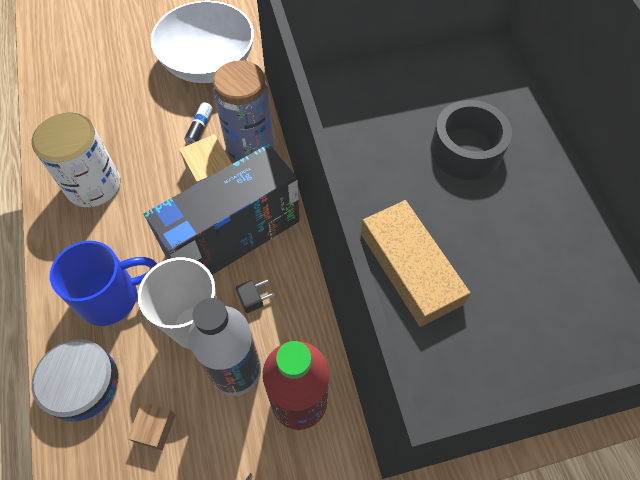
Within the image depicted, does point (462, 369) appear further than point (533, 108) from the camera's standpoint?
No

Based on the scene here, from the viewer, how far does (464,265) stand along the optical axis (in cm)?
72.4

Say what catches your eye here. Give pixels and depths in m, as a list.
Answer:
- bowl (201,39): 0.902 m
- plug (251,295): 0.684 m

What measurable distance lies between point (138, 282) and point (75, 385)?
13.5 centimetres

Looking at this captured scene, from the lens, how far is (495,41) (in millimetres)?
909

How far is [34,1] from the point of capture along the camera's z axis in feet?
3.132

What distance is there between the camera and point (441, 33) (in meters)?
0.894

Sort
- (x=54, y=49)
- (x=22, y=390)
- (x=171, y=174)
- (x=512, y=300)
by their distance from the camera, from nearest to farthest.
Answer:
(x=512, y=300) < (x=171, y=174) < (x=54, y=49) < (x=22, y=390)

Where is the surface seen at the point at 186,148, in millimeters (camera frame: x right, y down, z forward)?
(-176, -121, 761)

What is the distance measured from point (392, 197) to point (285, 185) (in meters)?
0.174

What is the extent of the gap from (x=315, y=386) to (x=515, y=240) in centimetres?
35.9

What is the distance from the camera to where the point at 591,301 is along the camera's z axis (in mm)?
701

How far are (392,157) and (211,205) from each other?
0.927ft

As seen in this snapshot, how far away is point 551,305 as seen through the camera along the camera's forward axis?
69.9cm

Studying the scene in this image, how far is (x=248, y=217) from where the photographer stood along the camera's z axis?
2.189 feet

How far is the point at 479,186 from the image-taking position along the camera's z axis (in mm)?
780

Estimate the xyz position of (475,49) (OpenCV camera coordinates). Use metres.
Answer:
(0.243, -0.298, 0.901)

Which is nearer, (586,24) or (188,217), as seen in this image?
(188,217)
